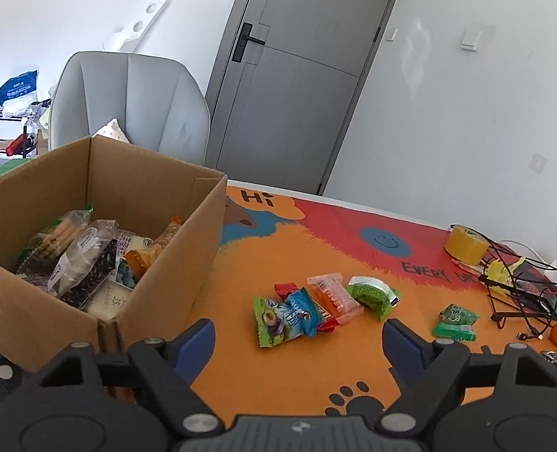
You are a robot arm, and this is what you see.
Estimate how far from the lens the cardboard box @ <91, 231> is.
20.7 cm.
camera to the blue packet @ <299, 315> distance pls
26.8 cm.
I'd like to know the distance between the blue packet @ <299, 315> and the snack packets @ <77, 258>.
17.5 cm.
How far away does pixel <139, 177> sit from the point where this was shot?
29.5 cm.
Nearer to camera: the snack packets @ <77, 258>, or pixel <410, 256>?
The snack packets @ <77, 258>.
Calculate the distance from pixel <504, 289> to pixel <139, 177>.
57.2 cm.
In terms of distance from the camera, by what margin does pixel <143, 189> exceed pixel <259, 424>?
24.2 cm.
